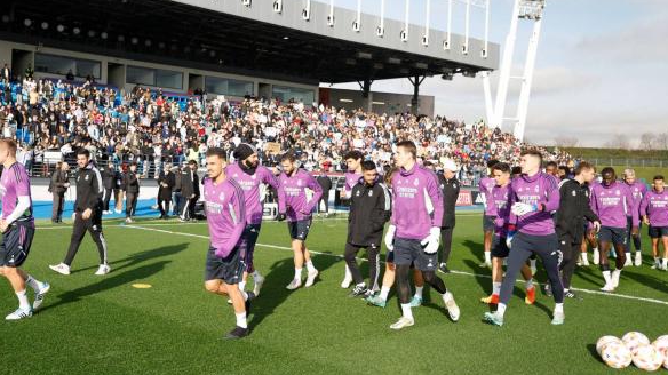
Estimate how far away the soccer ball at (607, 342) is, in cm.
650.4
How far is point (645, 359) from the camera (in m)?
6.258
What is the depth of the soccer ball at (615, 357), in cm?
631.2
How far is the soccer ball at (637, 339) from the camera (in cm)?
640.2
